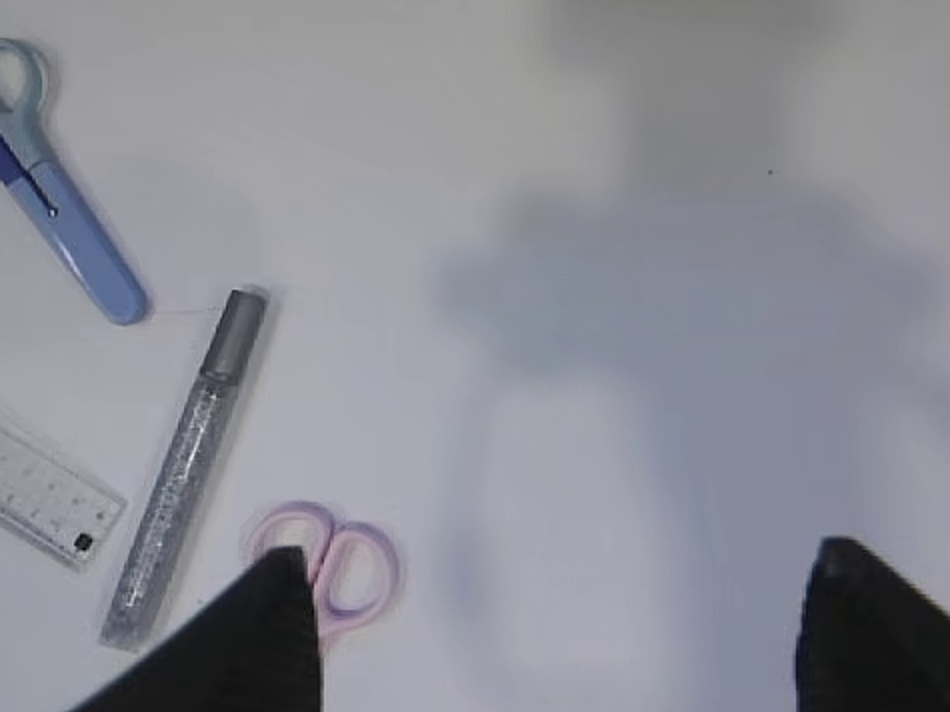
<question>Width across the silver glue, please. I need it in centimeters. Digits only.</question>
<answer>1.7</answer>
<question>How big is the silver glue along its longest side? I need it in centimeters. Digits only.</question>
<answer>13.2</answer>
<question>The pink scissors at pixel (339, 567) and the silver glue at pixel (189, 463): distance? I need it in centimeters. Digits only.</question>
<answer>6.3</answer>
